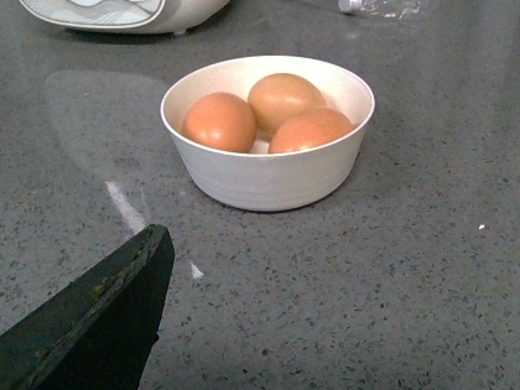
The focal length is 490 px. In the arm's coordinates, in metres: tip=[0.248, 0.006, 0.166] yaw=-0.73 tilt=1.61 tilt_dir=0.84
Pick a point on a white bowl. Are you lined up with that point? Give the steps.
White bowl: at (255, 180)
Where the gripper would land, going straight down: below the image
Offset right in the image ≈ -0.042 m
Offset up in the image ≈ 0.123 m
Image right, in the arm's axes = (cos(yaw), sin(yaw)) = (cos(-0.73), sin(-0.73)) = (0.745, -0.667)
Image up, in the arm's axes = (-sin(yaw), cos(yaw)) = (0.667, 0.745)
Move = offset right × image right + offset up × image up = -0.042 × (0.745, -0.667) + 0.123 × (0.667, 0.745) = (0.051, 0.120) m
Goal = tip + move = (0.248, 0.006) + (0.051, 0.120) = (0.299, 0.126) m
Distance to move = √(0.051² + 0.120²) = 0.130 m
Lined up (within 0.02 m)? 0.130 ≥ 0.02, so no
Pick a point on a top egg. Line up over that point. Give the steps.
Top egg: at (280, 95)
Where the gripper would land, going straight down: below the image
Offset right in the image ≈ -0.035 m
Offset up in the image ≈ 0.192 m
Image right, in the arm's axes = (cos(yaw), sin(yaw)) = (cos(-0.73), sin(-0.73)) = (0.745, -0.667)
Image up, in the arm's axes = (-sin(yaw), cos(yaw)) = (0.667, 0.745)
Move = offset right × image right + offset up × image up = -0.035 × (0.745, -0.667) + 0.192 × (0.667, 0.745) = (0.102, 0.166) m
Goal = tip + move = (0.248, 0.006) + (0.102, 0.166) = (0.350, 0.172) m
Distance to move = √(0.102² + 0.166²) = 0.195 m
Lined up to begin with (within 0.02 m)? 0.195 ≥ 0.02, so no
